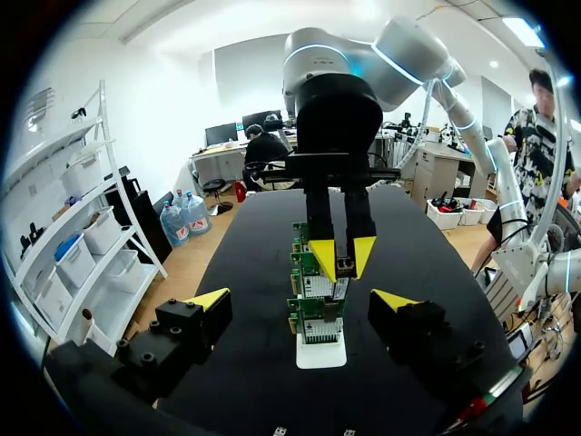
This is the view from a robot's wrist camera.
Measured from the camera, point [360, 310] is 0.32 m away.
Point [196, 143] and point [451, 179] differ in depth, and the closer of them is point [451, 179].
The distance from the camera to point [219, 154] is 2.32 m.
